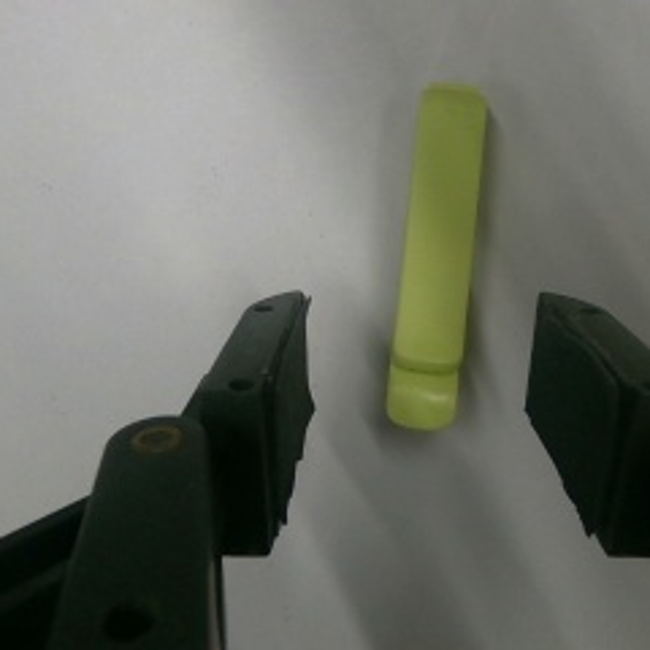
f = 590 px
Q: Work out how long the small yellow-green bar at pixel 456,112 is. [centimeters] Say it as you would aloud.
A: Seven centimetres
